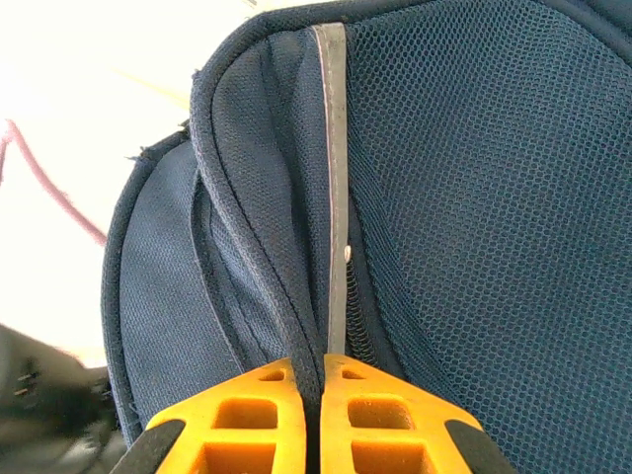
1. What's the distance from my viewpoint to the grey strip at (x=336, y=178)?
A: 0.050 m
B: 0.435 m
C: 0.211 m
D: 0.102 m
D
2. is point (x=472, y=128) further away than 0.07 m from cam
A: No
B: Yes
B
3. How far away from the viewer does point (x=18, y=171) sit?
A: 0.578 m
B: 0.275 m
A
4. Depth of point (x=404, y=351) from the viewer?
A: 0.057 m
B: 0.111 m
B
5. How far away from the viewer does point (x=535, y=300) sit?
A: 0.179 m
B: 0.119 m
B
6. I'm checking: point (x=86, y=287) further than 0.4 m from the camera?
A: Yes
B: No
A
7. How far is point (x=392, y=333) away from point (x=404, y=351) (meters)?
0.006 m
